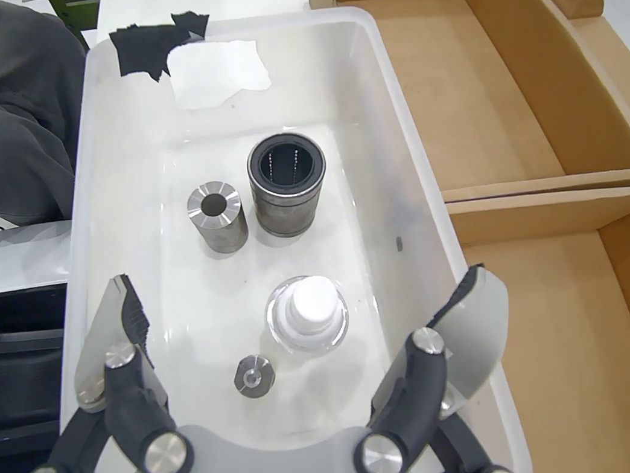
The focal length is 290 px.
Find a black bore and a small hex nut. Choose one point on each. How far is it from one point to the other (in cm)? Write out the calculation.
Black bore: pixel (287, 188), depth ≈ 18.6 cm
Small hex nut: pixel (254, 377), depth ≈ 17.3 cm
Offset across the image ≈ 11.8 cm
Depth offset = 18.6 − 17.3 = 1.3 cm
Straight-line distance = √(offset across the image² + depth offset²) = √(11.8² + 1.3²) = 11.9 cm
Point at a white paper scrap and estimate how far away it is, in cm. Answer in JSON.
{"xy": [219, 75], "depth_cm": 22.2}
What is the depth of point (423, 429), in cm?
6.6
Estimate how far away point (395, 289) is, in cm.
20.6
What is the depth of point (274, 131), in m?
0.284
